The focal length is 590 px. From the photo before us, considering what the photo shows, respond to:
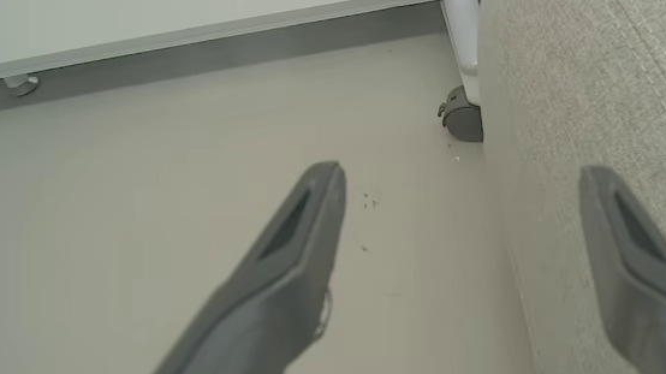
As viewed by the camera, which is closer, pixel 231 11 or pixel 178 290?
pixel 178 290

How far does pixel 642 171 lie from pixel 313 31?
67.0 cm

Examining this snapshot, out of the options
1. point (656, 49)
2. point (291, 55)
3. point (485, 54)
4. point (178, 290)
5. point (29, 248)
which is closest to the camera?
point (656, 49)

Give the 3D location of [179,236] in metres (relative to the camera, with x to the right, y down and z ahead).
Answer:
(-0.150, 0.049, 0.636)

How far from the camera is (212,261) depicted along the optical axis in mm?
605

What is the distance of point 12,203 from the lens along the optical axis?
73.3 centimetres

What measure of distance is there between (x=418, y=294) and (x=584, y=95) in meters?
0.335

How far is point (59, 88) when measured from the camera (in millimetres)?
858

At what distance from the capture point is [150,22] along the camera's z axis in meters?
0.729

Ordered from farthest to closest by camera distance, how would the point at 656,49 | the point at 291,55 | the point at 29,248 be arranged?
the point at 291,55 → the point at 29,248 → the point at 656,49

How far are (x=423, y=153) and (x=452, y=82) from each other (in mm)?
112

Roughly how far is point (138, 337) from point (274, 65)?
1.199 feet

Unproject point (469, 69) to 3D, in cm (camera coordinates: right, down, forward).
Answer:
(14.0, -12.1, 59.0)

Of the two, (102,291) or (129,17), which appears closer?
(102,291)

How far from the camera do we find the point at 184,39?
29.38 inches

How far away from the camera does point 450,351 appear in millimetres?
481

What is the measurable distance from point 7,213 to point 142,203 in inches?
6.41

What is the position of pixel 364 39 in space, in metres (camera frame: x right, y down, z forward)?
(0.042, -0.193, 0.764)

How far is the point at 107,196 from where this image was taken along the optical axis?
700 millimetres

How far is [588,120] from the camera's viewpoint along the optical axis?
0.679 ft

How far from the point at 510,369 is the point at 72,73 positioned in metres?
0.714

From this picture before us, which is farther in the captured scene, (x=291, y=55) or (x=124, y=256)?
(x=291, y=55)

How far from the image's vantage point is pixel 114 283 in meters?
0.622
